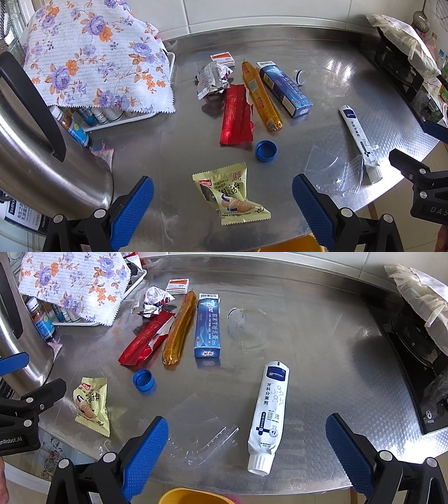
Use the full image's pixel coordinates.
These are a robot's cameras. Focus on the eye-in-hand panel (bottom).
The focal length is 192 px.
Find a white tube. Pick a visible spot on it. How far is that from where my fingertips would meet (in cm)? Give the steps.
Where the fingertips would meet: at (250, 414), depth ≈ 12.9 cm
White tube: at (268, 415), depth ≈ 23.2 cm
Ahead = object depth − fingertip depth = 23.2 − 12.9 = 10.3 cm
Right of the fingertips ≈ 2.5 cm
Down from the fingertips ≈ 3.0 cm
Total distance = √(ahead² + right² + down²) = √(10.3² + 2.5² + 3.0²) = 11.0 cm
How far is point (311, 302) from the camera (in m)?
0.437
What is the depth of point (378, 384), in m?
0.296
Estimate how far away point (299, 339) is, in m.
0.346
